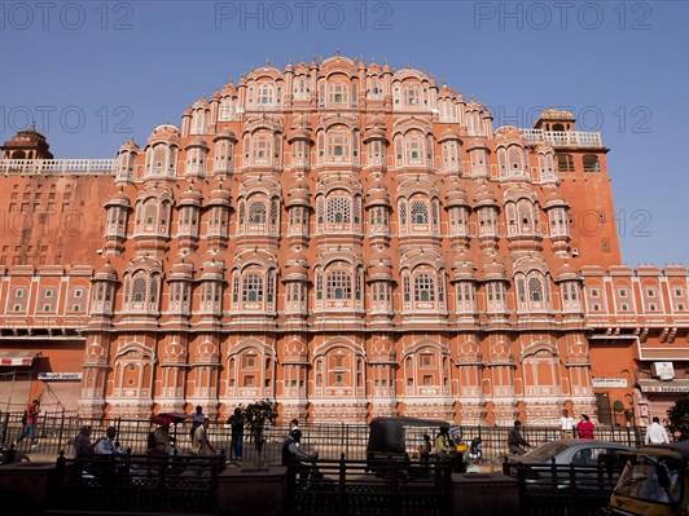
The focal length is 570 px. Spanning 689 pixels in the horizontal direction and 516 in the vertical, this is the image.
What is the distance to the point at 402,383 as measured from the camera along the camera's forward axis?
29.9 metres

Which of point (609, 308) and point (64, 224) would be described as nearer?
point (609, 308)

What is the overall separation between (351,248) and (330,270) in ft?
5.66

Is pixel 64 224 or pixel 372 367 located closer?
pixel 372 367

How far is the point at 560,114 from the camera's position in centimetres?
4880

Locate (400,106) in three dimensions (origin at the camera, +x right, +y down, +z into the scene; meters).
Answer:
(3.50, -9.42, 35.70)

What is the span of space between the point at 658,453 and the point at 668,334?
91.5 feet

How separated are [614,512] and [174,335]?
83.4 feet

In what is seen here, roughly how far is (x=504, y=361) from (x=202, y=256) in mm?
17324

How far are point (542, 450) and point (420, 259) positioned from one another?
727 inches

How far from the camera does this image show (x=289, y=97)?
35735mm

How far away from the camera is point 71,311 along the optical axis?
33.1 m

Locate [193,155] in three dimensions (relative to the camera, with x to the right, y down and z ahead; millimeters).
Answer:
(-8995, -6103, 34210)

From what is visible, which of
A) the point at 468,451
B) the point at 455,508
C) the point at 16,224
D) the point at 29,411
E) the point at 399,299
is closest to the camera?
the point at 455,508

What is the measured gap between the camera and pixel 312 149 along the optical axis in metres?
34.7

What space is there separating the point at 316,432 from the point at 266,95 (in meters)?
21.6

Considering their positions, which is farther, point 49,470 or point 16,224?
point 16,224

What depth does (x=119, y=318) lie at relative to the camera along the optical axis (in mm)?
30821

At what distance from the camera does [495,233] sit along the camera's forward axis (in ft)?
107

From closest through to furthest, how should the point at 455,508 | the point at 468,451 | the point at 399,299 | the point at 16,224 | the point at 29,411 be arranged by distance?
the point at 455,508, the point at 468,451, the point at 29,411, the point at 399,299, the point at 16,224

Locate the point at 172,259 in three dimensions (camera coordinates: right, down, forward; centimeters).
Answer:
(-964, 7, 3224)

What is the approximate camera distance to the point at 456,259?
3172 centimetres

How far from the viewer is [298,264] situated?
3108 centimetres
